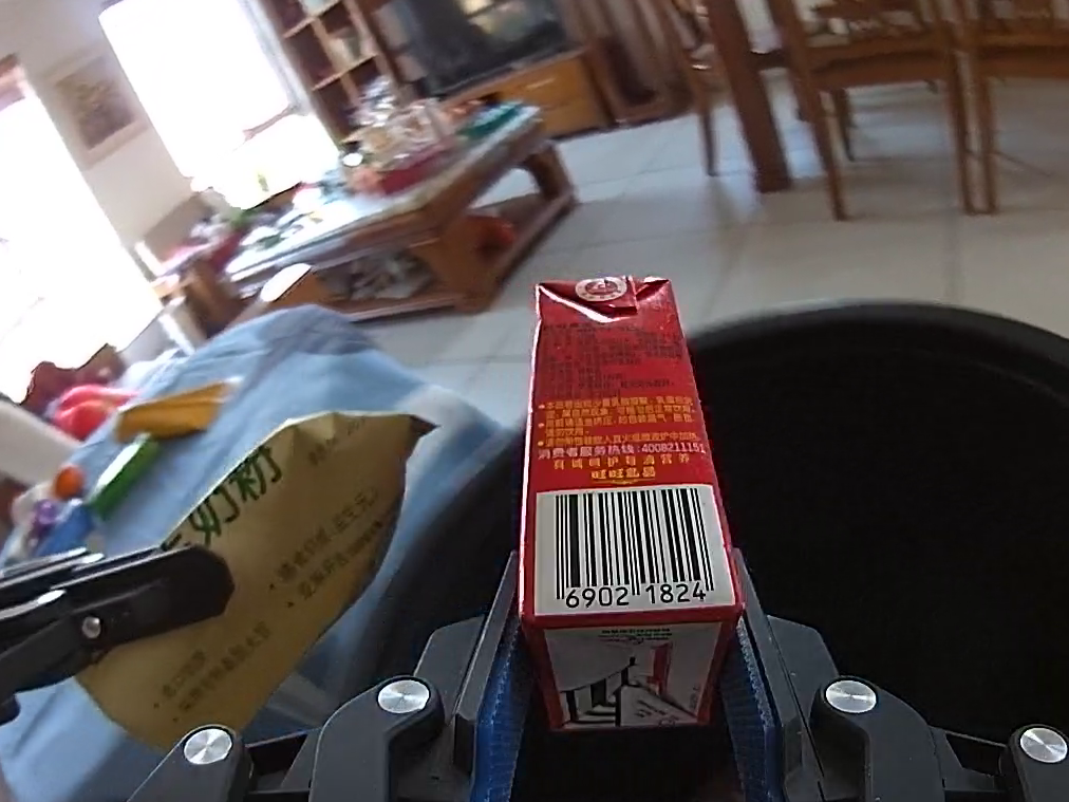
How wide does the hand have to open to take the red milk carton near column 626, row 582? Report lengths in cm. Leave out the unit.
3.2
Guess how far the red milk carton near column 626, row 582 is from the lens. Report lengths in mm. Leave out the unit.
94
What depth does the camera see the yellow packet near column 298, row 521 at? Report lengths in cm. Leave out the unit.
17.1
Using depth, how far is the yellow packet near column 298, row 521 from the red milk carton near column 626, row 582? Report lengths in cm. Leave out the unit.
12.1
